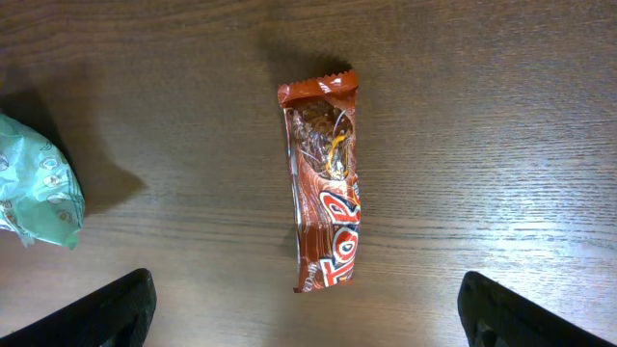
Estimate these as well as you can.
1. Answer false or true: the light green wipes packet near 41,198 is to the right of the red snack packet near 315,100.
false
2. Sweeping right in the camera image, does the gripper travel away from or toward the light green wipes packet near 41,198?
away from
